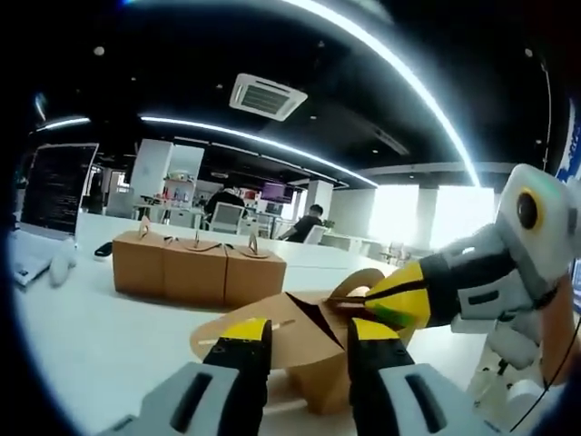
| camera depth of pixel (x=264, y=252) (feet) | 1 |
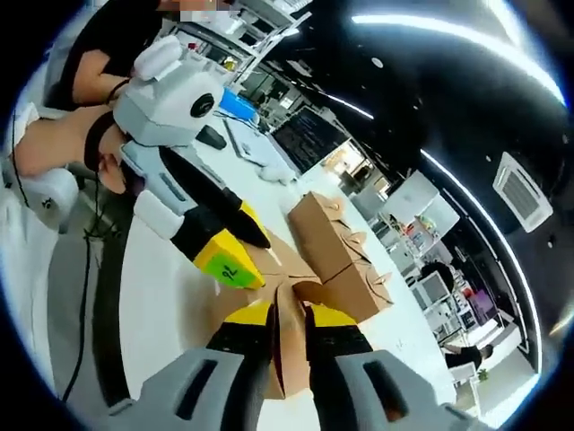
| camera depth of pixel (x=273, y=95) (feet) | 16 |
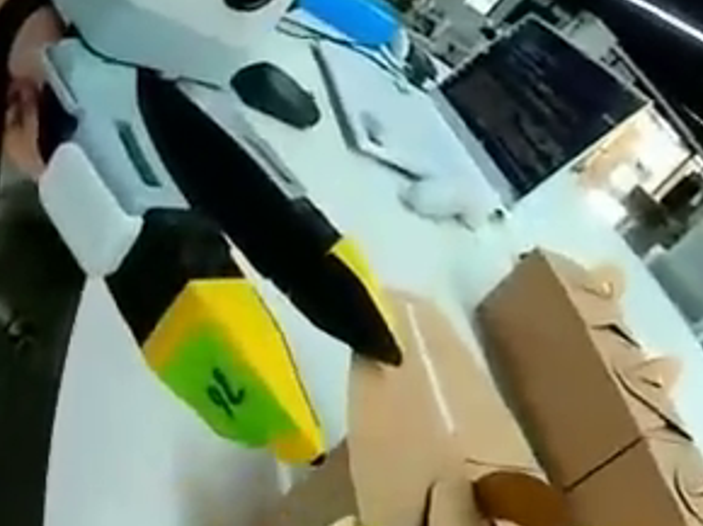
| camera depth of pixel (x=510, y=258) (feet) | 2 |
